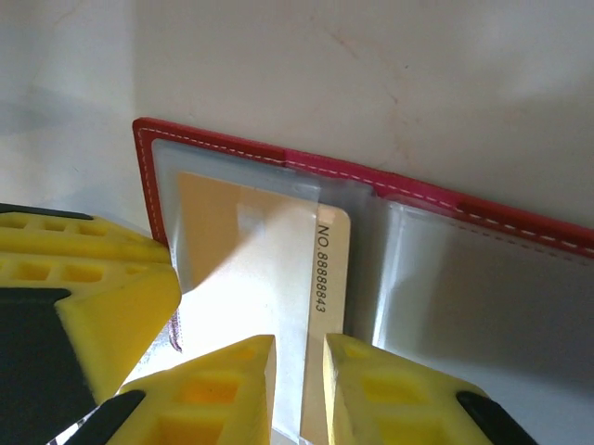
Query: Hey, which is nearer the camera, pixel [195, 304] or pixel [534, 107]?
A: pixel [534, 107]
B: pixel [195, 304]
Result: A
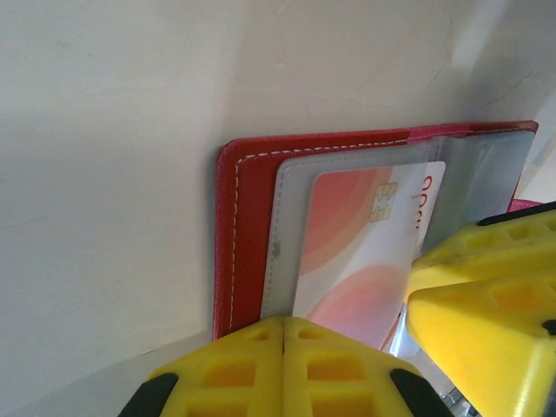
Query: Hey, which is nearer the camera, pixel [509, 47] or pixel [206, 272]?
A: pixel [206, 272]
B: pixel [509, 47]
Result: A
